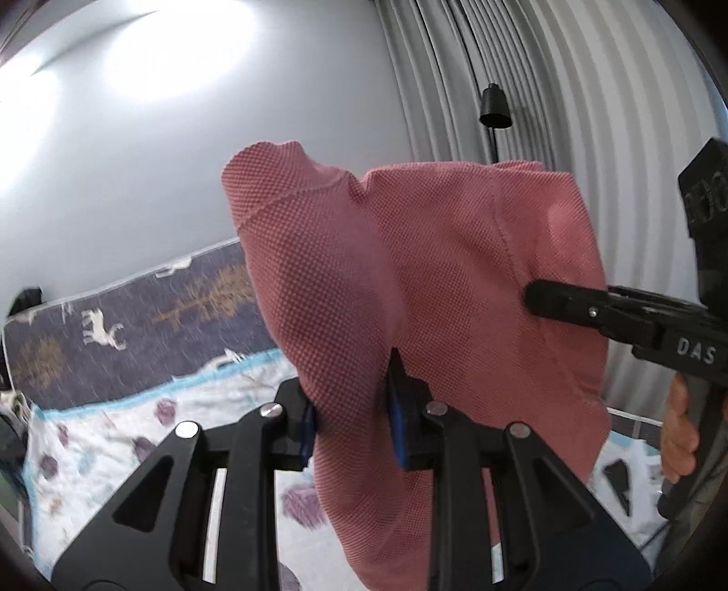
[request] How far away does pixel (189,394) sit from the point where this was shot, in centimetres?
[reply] 68.0 cm
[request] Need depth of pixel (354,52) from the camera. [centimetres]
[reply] 112.3 cm
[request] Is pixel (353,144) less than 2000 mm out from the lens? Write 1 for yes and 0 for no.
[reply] 1
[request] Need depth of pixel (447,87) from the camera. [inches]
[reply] 39.0 in
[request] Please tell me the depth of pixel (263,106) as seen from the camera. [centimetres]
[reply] 103.2 cm
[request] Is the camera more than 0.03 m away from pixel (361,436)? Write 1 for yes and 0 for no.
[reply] 1
